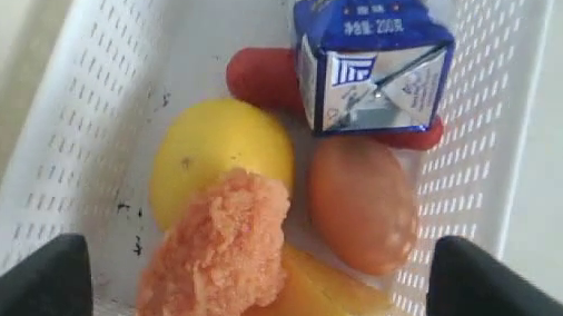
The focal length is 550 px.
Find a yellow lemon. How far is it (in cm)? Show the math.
Pixel: (219, 135)
Opposite edges: (152, 175), (287, 135)
Span in pixels = √((287 - 152)² + (175 - 135)²) = 141 px
Actual span ≈ 5.4 cm
Depth = focal length × actual span / span in pixels = 550 × 5.4 / 141 = 21.1 cm
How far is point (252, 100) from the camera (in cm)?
23.4
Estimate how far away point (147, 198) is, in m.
0.250
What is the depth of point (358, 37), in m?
0.171
